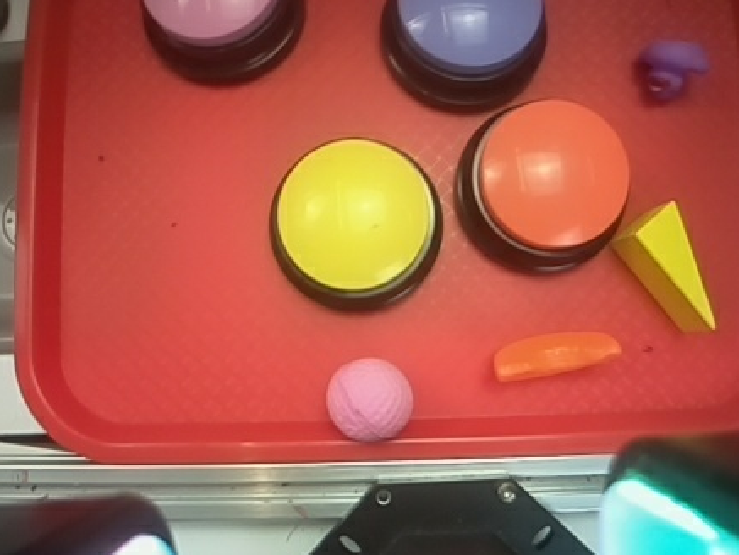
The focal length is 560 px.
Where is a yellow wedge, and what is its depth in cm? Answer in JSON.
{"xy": [668, 261], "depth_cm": 26.3}
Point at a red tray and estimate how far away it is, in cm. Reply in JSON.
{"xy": [153, 374], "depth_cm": 28.5}
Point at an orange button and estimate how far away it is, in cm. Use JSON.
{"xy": [552, 180], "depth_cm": 25.8}
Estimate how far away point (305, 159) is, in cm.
25.9
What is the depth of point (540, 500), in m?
0.273
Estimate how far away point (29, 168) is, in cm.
27.8
